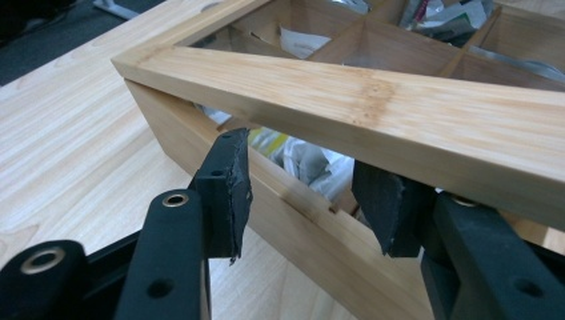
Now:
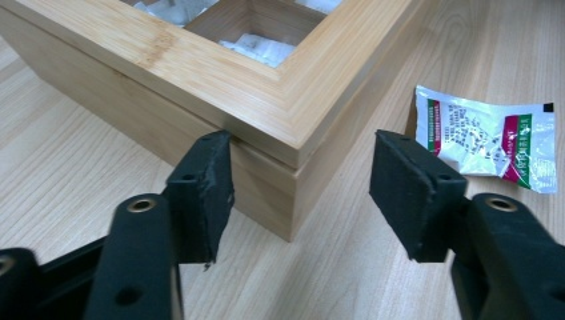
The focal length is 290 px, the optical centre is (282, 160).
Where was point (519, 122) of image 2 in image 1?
out of view
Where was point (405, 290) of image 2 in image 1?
out of view
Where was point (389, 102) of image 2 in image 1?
hidden
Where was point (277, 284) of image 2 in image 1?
out of view
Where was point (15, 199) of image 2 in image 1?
hidden
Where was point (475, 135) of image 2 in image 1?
out of view
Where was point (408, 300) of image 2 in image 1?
out of view
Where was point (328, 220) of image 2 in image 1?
out of view
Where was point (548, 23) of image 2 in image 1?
out of view
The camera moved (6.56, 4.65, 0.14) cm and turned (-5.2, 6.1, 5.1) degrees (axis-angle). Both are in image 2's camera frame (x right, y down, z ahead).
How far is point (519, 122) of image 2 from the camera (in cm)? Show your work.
Match in image 1: out of view, so can't triangulate
Estimated depth: about 18.8 cm
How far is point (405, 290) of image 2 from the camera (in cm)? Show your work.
Match in image 1: out of view, so can't triangulate
Estimated depth: about 14.5 cm
